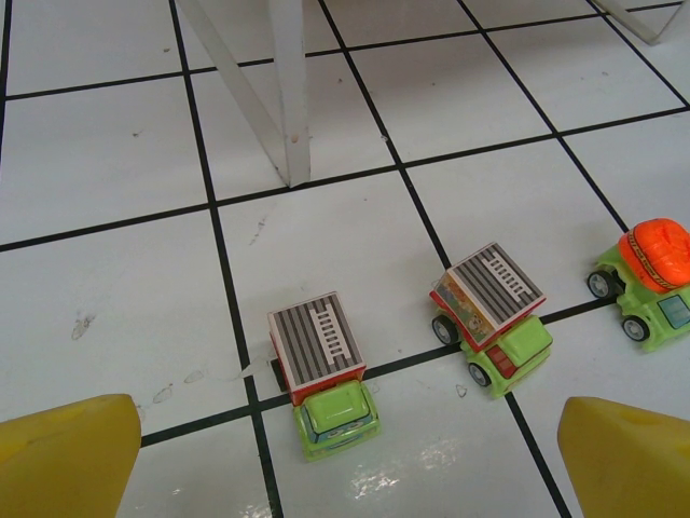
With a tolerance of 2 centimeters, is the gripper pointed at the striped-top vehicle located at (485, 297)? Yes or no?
No

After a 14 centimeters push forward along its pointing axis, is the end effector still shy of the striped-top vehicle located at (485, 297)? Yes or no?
No

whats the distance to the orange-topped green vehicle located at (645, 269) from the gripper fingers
From the fingertips, the distance to the orange-topped green vehicle located at (645, 269) comes to 15.1 centimeters.

